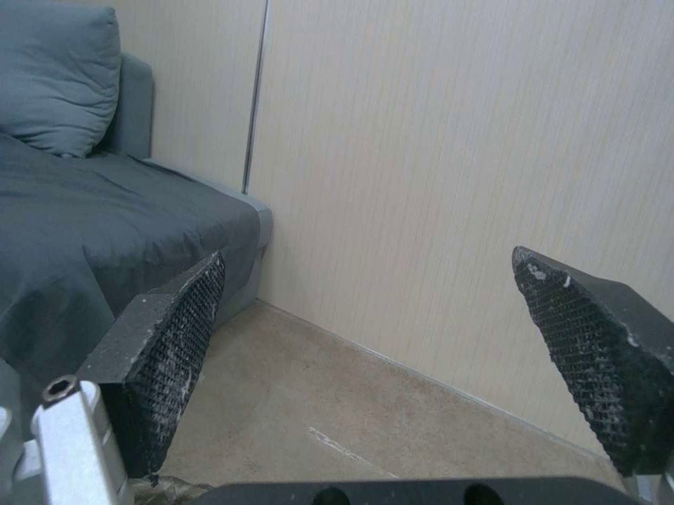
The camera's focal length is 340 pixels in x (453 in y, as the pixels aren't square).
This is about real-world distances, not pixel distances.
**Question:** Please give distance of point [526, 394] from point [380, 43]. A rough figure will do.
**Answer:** roughly 91 cm

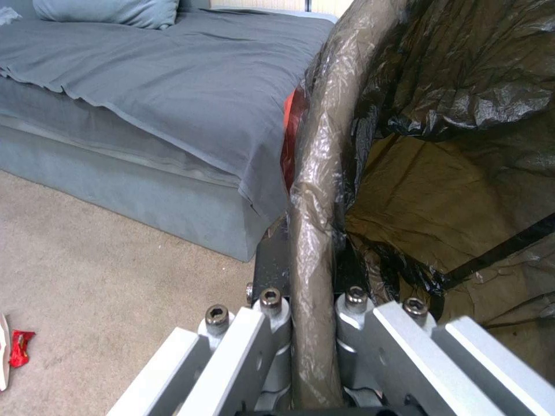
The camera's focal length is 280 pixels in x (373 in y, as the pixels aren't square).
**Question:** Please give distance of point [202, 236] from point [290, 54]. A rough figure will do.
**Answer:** roughly 41 cm

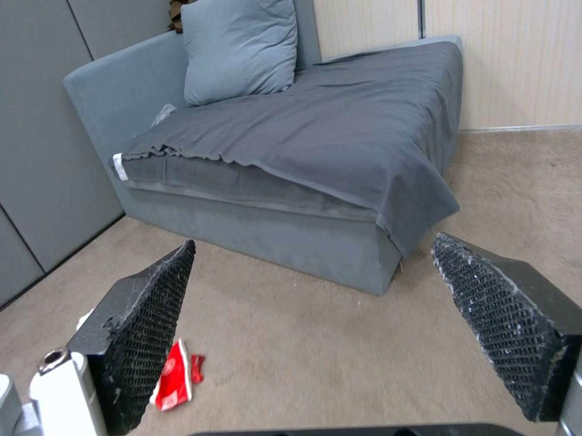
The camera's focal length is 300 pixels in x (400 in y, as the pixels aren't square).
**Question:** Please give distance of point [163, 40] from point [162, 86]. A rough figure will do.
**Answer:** roughly 18 cm

